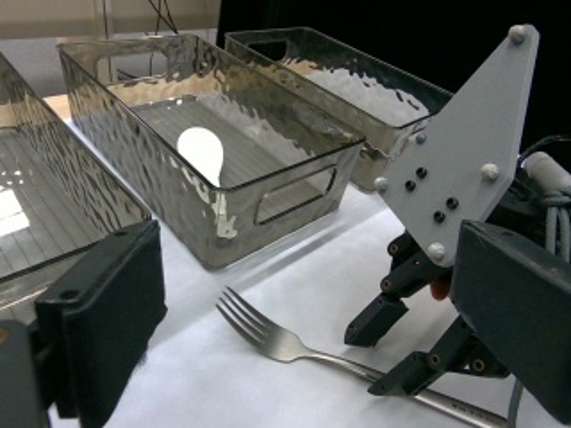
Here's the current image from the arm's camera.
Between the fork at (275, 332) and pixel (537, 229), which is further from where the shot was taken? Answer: The fork at (275, 332)
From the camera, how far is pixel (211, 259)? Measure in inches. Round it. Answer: Roughly 11 in
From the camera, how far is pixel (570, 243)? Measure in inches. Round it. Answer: Roughly 6 in
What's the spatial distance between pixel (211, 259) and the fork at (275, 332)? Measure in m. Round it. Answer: Roughly 0.07 m
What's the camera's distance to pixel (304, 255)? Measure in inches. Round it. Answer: Roughly 12 in
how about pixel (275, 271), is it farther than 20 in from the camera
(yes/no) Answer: No
